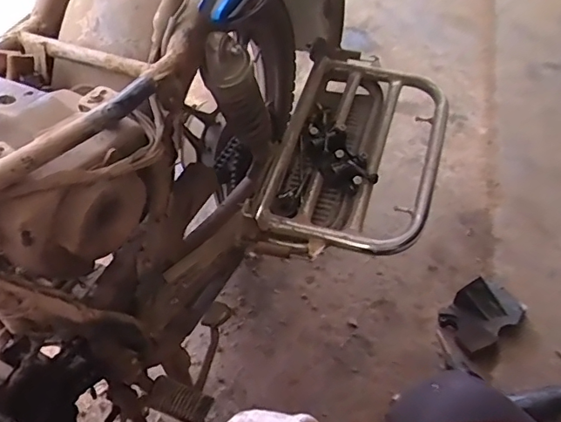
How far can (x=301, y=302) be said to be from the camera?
1.160m

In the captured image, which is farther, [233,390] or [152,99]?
[233,390]

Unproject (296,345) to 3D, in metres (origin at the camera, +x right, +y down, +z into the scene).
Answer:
(0.035, 0.291, 1.092)

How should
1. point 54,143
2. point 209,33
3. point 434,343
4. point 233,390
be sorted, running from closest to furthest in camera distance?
point 54,143 < point 209,33 < point 233,390 < point 434,343

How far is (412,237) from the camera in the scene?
674mm

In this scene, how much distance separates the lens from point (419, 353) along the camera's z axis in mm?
1077

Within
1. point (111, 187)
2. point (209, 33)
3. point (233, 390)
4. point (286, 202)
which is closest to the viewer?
point (111, 187)

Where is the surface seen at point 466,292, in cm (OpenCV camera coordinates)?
(40.2, 17.6, 109.3)

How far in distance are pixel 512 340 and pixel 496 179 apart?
51.5 centimetres

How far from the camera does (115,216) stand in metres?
0.534

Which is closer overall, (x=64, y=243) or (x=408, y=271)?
(x=64, y=243)

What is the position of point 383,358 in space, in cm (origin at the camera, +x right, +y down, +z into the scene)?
(21.7, 31.0, 106.2)

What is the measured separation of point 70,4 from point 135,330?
41.0 centimetres

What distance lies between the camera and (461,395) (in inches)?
19.84

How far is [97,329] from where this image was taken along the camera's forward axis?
572mm

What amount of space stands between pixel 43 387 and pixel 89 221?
238mm

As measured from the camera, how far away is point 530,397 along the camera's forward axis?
3.118ft

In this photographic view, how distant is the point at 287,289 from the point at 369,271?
0.203 m

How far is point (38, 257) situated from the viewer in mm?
481

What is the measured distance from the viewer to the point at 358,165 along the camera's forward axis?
70.3cm

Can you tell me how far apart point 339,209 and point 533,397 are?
579 millimetres

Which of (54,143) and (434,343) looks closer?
(54,143)

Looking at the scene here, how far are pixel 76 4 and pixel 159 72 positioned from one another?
0.167m
